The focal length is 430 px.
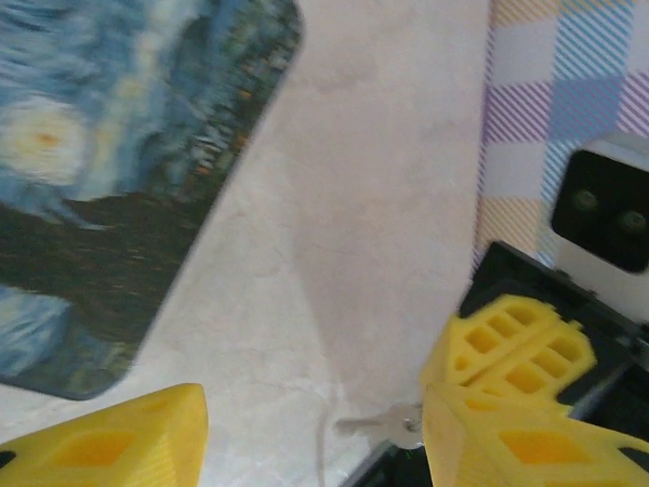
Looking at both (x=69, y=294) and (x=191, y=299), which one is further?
(x=191, y=299)

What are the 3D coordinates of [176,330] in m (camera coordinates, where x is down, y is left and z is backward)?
(0.050, 0.085, -0.240)

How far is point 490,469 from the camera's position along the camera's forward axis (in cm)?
6.2

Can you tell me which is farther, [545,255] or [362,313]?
[545,255]

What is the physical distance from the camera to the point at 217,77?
15.2cm

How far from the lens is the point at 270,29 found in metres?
0.170

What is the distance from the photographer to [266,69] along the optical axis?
0.171m

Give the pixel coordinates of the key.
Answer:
[388,424]

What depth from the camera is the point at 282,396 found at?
328 millimetres

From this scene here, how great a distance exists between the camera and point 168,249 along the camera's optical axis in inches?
5.68

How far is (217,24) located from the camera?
0.149 metres

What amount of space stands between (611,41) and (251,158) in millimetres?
582

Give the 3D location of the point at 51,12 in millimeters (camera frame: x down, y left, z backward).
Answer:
(-60, 71, -107)

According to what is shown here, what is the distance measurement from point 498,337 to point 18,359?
0.154 metres

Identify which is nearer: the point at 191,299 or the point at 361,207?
the point at 191,299

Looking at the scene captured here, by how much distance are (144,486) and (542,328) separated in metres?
0.148

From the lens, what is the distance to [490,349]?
15.7 centimetres

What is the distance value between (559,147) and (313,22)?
19.45 inches
